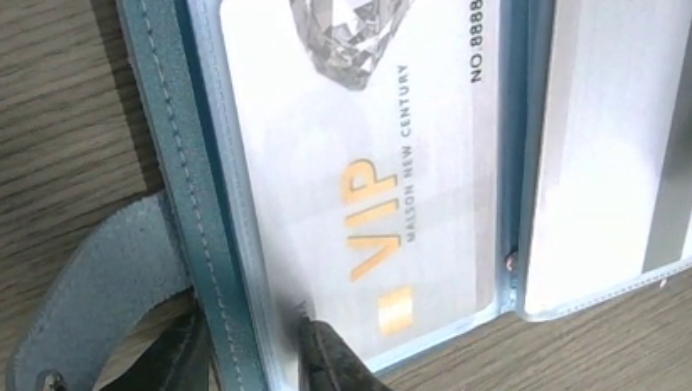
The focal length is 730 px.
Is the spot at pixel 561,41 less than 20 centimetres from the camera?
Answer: yes
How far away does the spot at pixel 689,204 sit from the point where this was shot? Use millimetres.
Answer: 187
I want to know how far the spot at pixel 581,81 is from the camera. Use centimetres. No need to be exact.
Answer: 15
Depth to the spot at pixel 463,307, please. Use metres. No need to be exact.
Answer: 0.17
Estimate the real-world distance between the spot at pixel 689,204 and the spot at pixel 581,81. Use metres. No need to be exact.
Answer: 0.06
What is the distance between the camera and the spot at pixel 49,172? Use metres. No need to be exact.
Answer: 0.12
